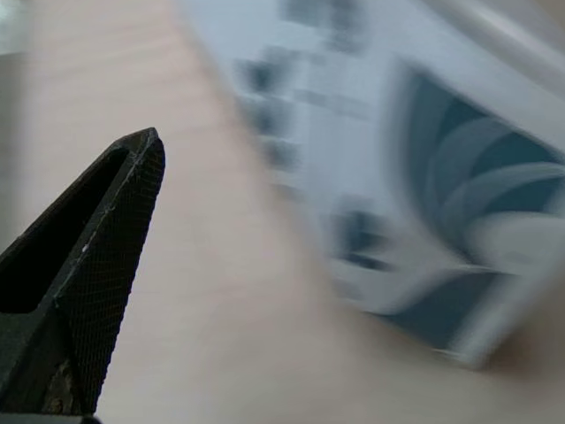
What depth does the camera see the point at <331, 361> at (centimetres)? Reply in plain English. Estimated at 15.8 cm.
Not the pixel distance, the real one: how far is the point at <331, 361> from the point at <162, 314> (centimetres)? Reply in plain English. approx 5.4 cm
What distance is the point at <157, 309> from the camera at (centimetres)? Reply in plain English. 17.9 cm from the camera.
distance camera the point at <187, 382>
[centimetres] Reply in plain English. Somewhere near 16.5 cm.
